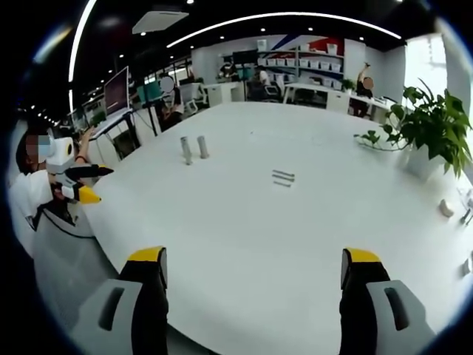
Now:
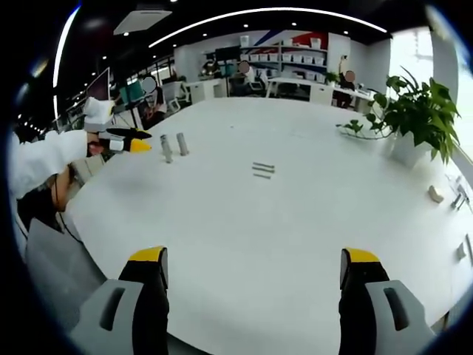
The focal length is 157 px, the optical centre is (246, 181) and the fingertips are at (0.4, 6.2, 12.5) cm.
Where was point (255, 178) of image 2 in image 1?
[274, 186]
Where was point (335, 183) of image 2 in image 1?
[352, 194]
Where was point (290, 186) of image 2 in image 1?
[308, 195]
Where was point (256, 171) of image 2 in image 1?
[276, 178]
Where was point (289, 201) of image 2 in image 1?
[307, 210]
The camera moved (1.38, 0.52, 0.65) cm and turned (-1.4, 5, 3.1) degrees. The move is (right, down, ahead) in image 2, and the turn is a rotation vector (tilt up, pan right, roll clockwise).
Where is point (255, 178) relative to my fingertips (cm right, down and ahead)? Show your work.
Same point in image 1: (274, 186)
Lens distortion: small
Without the rotation = (274, 186) rotated by (1.4, -5, -3.1) degrees = (260, 181)
Parallax in x = 260 - 255 = 5 px, too small to triangulate
Depth by eye: about 33.0 cm
Right of the camera: about 2.0 cm
Down from the camera: about -0.5 cm
Offset = (right, down, depth) - fingertips = (2.0, -0.5, 33.0) - (0.4, 6.2, 12.5) = (1.6, -6.7, 20.5) cm
Between the fingers? no
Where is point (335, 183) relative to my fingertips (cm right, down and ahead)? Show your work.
Same point in image 1: (352, 194)
Lens distortion: too large to triangulate
Depth by eye: about 30.3 cm
Right of the camera: about 19.5 cm
Down from the camera: about 0.6 cm
Offset = (right, down, depth) - fingertips = (19.5, 0.6, 30.3) - (0.4, 6.2, 12.5) = (19.1, -5.6, 17.8) cm
Between the fingers? no
